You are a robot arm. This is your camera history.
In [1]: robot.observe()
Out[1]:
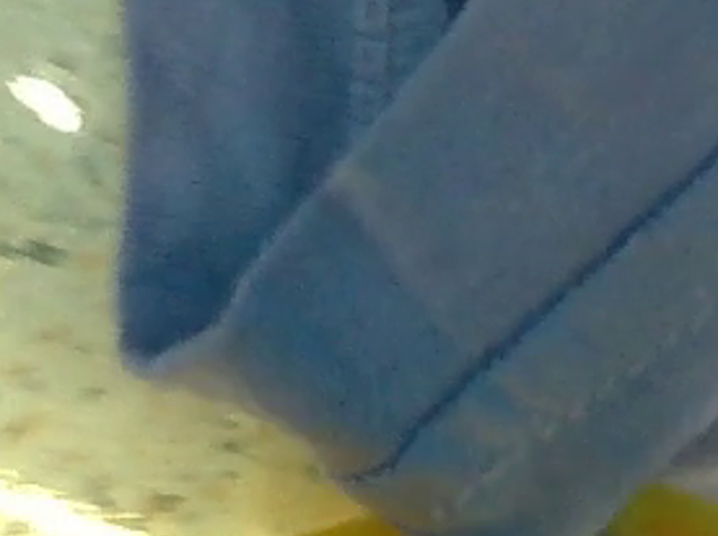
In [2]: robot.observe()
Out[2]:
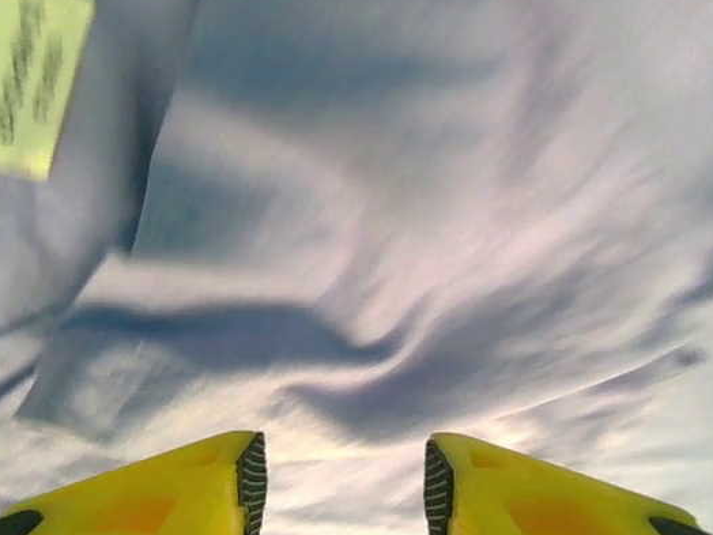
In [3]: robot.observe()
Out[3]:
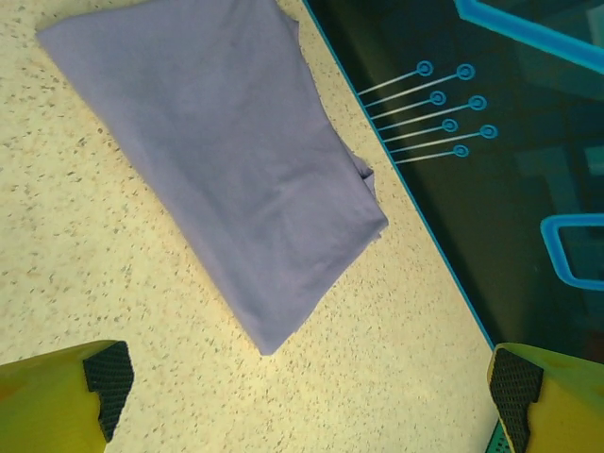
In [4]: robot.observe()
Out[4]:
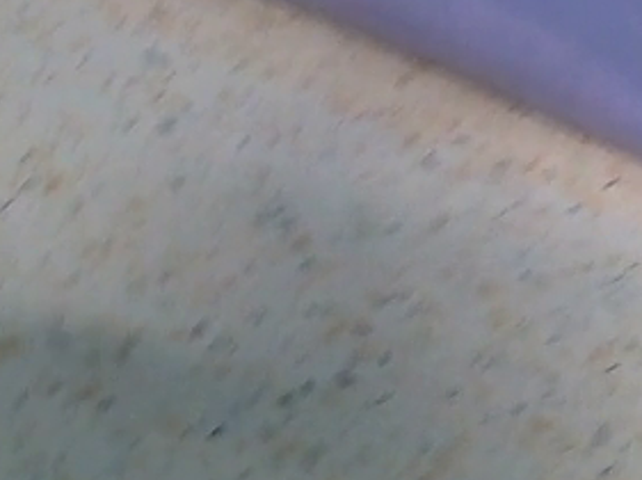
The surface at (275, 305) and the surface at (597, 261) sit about 74 millimeters from each other.
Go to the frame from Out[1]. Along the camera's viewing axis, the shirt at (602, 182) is 70 millimeters out.
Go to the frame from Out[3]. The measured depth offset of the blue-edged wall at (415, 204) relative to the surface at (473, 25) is 199 millimeters.
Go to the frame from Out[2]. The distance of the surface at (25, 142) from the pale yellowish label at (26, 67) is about 16 millimeters.
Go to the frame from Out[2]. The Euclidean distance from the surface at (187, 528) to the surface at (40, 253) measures 90 millimeters.
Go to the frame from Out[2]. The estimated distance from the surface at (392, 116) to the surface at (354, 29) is 23 millimeters.
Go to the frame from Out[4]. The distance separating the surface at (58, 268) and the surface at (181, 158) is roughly 36 millimeters.
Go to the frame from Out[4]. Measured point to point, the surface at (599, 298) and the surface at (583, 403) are 25 millimeters apart.
